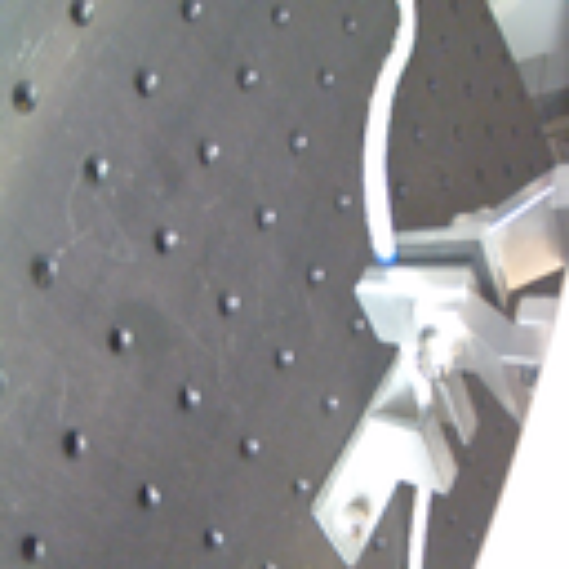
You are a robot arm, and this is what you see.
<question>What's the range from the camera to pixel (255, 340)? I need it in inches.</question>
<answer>Depth: 5.9 in.</answer>
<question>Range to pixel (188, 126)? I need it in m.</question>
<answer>The camera is 0.137 m from pixel (188, 126).</answer>
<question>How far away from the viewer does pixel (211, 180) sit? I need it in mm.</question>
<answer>141 mm.</answer>
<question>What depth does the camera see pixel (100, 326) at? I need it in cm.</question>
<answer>Pixel (100, 326) sits about 12.1 cm away.</answer>
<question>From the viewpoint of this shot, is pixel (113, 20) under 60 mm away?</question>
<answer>No.</answer>
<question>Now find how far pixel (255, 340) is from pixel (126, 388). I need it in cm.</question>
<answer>Looks like 4.3 cm.</answer>
